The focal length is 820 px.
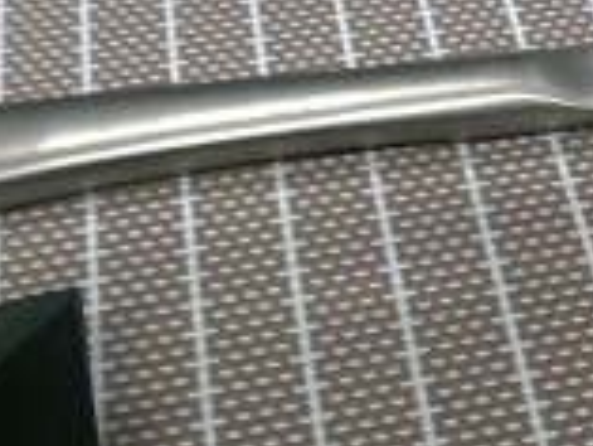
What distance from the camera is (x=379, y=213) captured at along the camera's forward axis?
11.0 cm

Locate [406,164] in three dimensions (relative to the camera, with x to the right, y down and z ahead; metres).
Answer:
(0.015, -0.008, 0.113)

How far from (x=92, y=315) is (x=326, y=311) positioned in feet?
0.098

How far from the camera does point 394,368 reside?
0.326ft

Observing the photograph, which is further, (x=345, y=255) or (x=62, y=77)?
(x=62, y=77)

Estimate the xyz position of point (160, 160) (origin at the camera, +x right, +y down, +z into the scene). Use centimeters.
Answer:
(-1.7, -0.8, 11.4)

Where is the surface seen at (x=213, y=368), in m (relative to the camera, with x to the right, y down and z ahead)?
(-0.010, 0.018, 0.102)

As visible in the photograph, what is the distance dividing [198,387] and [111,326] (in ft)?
0.047

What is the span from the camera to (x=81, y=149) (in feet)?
0.373

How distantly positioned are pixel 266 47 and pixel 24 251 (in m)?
0.045

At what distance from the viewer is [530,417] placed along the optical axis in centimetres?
9.4

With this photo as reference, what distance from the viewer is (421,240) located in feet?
0.352

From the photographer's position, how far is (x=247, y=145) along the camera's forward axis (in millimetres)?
113

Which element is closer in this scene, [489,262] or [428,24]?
[489,262]

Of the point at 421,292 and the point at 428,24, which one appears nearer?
the point at 421,292

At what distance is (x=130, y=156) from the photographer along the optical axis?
113 millimetres

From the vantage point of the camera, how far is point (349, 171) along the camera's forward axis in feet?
0.374

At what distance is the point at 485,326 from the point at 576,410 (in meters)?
0.015

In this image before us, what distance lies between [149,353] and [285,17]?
56 millimetres

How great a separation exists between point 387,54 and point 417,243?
0.104ft

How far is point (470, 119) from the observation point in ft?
0.363
